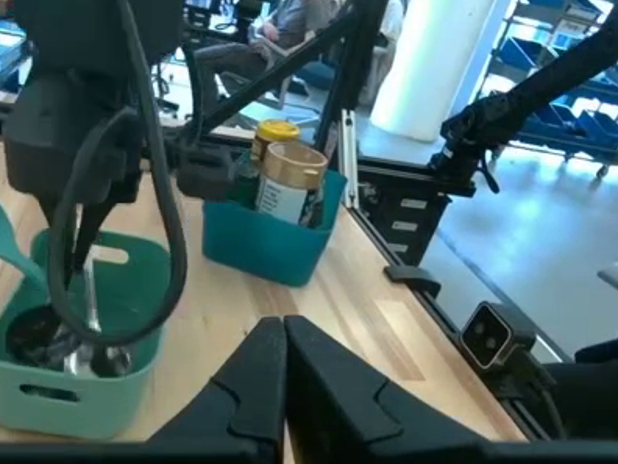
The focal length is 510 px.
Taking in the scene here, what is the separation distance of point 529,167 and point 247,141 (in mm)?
4569

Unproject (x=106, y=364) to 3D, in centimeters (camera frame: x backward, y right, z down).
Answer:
(-27.3, -11.5, 7.6)

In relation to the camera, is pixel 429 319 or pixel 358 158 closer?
pixel 429 319

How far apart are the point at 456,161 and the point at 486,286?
5.830 feet

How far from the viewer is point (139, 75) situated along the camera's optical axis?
0.654ft

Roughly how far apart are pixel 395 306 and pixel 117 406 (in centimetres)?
31.4

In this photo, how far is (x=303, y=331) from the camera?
0.315 feet

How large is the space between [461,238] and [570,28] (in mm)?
2033

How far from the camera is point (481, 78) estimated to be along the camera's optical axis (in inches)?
155.66

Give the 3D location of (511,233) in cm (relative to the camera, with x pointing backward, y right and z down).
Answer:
(-326.8, 121.8, 1.5)

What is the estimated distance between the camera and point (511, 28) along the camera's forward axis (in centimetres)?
389.7

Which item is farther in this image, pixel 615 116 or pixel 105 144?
pixel 615 116

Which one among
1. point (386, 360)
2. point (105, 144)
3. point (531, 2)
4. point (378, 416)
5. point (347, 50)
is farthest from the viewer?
point (531, 2)

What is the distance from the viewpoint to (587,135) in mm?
4688

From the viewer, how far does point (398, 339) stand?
1.515 feet

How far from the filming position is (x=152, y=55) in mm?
207

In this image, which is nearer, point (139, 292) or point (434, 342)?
point (139, 292)

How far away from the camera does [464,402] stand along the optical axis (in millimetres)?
409

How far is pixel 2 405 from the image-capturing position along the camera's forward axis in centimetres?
24.5

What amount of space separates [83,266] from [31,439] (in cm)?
11.1

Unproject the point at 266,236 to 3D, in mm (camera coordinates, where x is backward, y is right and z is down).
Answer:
(-458, -40, 5)

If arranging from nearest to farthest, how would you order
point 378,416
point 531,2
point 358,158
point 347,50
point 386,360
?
1. point 378,416
2. point 386,360
3. point 347,50
4. point 358,158
5. point 531,2

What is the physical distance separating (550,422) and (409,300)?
0.552ft
